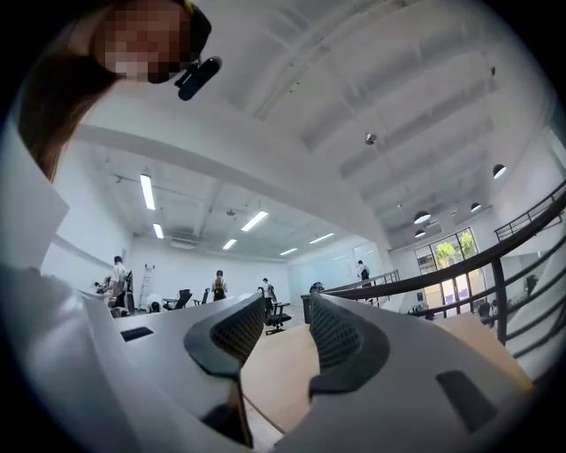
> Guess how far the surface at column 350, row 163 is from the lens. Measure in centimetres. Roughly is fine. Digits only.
319
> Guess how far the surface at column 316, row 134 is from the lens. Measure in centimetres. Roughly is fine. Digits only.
240
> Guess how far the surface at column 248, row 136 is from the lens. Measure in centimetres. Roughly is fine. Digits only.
153
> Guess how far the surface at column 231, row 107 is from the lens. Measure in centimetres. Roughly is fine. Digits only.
151
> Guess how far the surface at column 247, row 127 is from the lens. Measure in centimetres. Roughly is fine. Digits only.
157
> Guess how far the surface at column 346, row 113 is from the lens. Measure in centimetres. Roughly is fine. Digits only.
197
